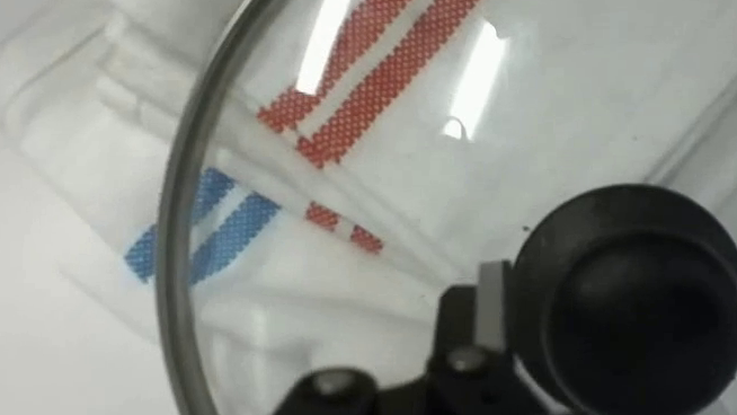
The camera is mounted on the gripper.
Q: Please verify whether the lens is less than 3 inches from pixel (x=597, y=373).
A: Nope
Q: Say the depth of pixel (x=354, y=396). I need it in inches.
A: Around 4.5 inches
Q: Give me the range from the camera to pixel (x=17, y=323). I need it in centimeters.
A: Around 27.3 centimeters
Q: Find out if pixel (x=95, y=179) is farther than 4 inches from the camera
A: Yep
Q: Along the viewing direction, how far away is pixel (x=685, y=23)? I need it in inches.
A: Around 8.1 inches
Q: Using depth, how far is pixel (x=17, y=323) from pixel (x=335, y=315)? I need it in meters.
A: Around 0.101 meters
